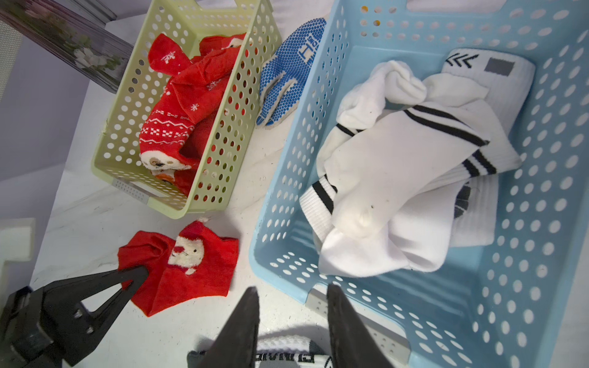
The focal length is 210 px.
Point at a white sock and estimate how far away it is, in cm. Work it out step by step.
Pixel: (379, 167)
Edges: (361, 132), (412, 196)
Size in the image = √((412 − 361)² + (196 − 132)²) = 82 px
Physical size ≈ 7.4 cm
Depth = focal length × physical size / size in the image = 210 × 7.4 / 82 = 19.0 cm
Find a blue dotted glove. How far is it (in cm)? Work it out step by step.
Pixel: (285, 70)
Edges: (266, 126), (301, 26)
Size in the image = √((301 − 266)² + (126 − 26)²) = 106 px
Physical size ≈ 14.9 cm
Depth = focal length × physical size / size in the image = 210 × 14.9 / 106 = 29.5 cm
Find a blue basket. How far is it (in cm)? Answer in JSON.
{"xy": [477, 313], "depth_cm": 18.4}
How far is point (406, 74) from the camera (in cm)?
22.0
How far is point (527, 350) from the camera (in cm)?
13.2
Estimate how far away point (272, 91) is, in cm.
29.9
